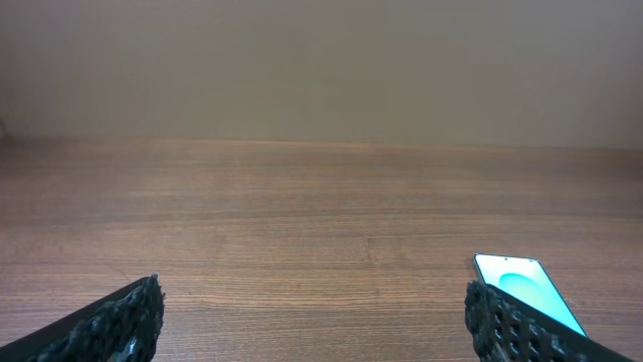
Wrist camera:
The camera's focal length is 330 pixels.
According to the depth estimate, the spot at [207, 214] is 41 cm from the camera.
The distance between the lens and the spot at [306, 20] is 53 cm.
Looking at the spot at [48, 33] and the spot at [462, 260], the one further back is the spot at [48, 33].
